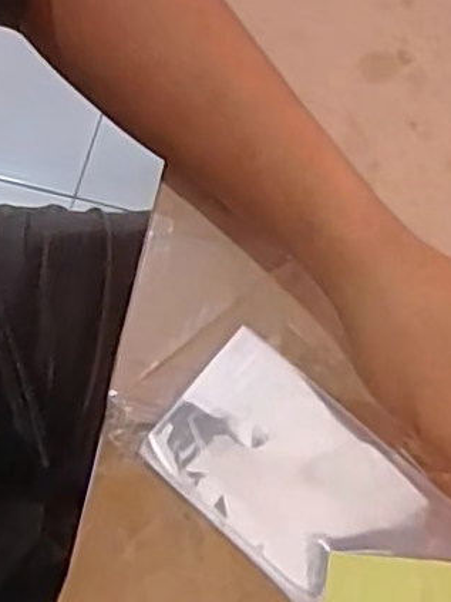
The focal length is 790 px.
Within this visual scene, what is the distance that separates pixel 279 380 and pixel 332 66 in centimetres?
17.1

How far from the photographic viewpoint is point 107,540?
0.37m

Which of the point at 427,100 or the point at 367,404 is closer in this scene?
the point at 367,404

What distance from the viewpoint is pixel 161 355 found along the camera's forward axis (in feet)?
1.24

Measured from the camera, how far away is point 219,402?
374mm

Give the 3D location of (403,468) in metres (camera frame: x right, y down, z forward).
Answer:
(0.080, 0.074, 0.367)

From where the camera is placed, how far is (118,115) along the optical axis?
391mm

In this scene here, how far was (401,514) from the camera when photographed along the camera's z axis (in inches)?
14.27

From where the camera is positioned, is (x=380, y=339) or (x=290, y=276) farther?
(x=290, y=276)

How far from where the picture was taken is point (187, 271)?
0.38 meters

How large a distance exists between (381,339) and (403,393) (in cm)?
2.1

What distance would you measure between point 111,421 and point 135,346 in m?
0.04

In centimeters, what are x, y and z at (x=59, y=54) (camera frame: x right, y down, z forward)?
(-8.5, -12.5, 39.4)

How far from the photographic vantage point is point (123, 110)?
1.258 feet

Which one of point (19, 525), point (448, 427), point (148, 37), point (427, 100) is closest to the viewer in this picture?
point (448, 427)

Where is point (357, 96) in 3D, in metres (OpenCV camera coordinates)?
(0.071, -0.109, 0.411)

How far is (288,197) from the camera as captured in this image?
1.068 feet

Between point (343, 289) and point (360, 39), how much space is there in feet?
0.58

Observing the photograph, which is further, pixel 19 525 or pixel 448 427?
pixel 19 525

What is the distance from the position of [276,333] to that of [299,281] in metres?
0.03

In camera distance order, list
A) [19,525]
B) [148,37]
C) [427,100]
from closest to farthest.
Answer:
[148,37]
[427,100]
[19,525]

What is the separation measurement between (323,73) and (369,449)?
19.4cm

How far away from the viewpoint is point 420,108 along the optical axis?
41.0cm
